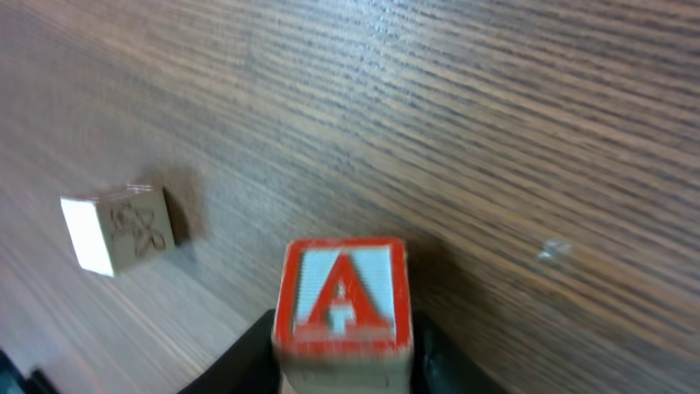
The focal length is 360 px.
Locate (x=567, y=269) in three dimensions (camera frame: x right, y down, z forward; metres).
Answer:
(0.054, 0.018, 0.086)

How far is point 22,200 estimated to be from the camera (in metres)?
0.252

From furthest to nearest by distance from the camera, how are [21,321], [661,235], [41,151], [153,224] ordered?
[21,321], [41,151], [153,224], [661,235]

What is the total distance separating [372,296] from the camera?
8.1 centimetres

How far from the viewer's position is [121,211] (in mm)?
144

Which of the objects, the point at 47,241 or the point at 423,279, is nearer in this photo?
the point at 423,279

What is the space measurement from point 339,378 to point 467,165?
6.0 centimetres

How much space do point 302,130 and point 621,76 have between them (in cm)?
8.3

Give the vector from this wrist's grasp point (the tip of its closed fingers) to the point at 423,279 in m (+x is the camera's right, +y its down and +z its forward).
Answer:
(0.023, -0.010, 0.012)

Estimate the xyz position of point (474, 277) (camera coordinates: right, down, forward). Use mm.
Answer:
(35, 23, 99)

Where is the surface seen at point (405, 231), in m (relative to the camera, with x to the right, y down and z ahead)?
(0.017, 0.011, 0.106)

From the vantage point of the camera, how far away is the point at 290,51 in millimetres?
109

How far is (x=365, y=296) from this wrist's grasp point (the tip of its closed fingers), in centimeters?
1.9

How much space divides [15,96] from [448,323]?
271mm

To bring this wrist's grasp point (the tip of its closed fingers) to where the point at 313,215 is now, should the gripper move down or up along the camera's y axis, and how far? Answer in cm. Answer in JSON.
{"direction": "up", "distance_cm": 2.8}

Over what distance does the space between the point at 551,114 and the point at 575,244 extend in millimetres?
31

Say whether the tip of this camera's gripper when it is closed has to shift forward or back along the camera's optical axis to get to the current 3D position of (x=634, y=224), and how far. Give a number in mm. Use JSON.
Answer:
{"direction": "back", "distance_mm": 18}

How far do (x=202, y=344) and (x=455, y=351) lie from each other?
0.497 ft

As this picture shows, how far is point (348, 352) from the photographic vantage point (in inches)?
2.90

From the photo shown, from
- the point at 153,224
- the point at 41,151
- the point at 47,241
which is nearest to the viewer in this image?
the point at 153,224

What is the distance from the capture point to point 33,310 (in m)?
0.310

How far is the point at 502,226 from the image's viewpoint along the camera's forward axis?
9.1 cm

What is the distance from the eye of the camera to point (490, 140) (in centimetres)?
8.8

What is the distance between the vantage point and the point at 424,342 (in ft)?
0.251

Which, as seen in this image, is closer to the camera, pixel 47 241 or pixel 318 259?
pixel 318 259

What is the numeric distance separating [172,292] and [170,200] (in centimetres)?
5.2

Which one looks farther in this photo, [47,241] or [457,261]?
[47,241]
